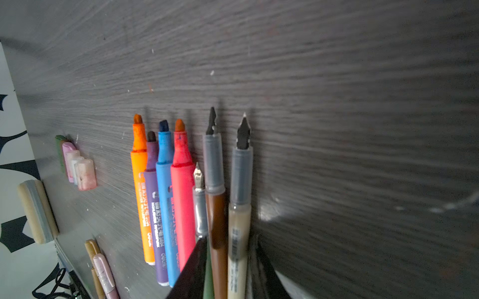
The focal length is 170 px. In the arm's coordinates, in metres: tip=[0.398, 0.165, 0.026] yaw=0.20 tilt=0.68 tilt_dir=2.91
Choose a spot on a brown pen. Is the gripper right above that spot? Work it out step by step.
Brown pen: at (217, 220)
Spot straight below the gripper: (227, 246)
Gap right in the image ≈ -0.005 m
Gap up in the image ≈ 0.014 m
Image right, in the arm's axes = (cos(yaw), sin(yaw)) = (cos(0.20), sin(0.20)) = (0.980, 0.199)
Image up, in the arm's axes = (-sin(yaw), cos(yaw)) = (-0.199, 0.980)
Move = gap right × image right + gap up × image up = -0.005 × (0.980, 0.199) + 0.014 × (-0.199, 0.980) = (-0.008, 0.013) m
Target = tip + move = (0.398, 0.165) + (-0.008, 0.013) = (0.390, 0.178) m
Distance to move = √((-0.008)² + 0.013²) = 0.015 m
Lined up (within 0.02 m)? 0.015 < 0.02, so yes
